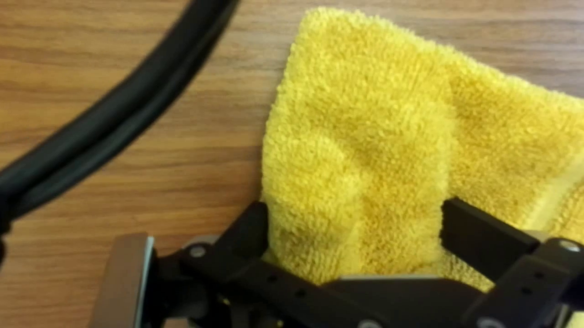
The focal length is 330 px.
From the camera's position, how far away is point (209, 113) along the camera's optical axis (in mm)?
146

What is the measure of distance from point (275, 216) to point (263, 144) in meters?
0.032

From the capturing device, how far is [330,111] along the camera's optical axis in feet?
0.467

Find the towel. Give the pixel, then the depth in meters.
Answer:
[365, 114], 0.142 meters

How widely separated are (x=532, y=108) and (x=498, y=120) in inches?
0.60

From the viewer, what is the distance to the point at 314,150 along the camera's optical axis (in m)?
0.142

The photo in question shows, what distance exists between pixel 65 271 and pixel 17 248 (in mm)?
22

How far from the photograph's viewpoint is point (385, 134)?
0.143 metres

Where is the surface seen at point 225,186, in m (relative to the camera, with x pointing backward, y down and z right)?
(-0.152, 0.009, -0.031)

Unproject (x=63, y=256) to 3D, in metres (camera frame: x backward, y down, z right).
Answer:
(-0.149, 0.040, -0.102)

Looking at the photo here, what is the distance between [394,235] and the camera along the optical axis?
0.147m

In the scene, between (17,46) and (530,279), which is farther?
(17,46)

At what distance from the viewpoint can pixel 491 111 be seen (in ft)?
0.482

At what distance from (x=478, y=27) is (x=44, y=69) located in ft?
0.624

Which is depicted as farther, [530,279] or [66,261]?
[66,261]

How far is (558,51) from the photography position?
6.30 inches

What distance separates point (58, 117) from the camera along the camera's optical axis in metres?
0.138
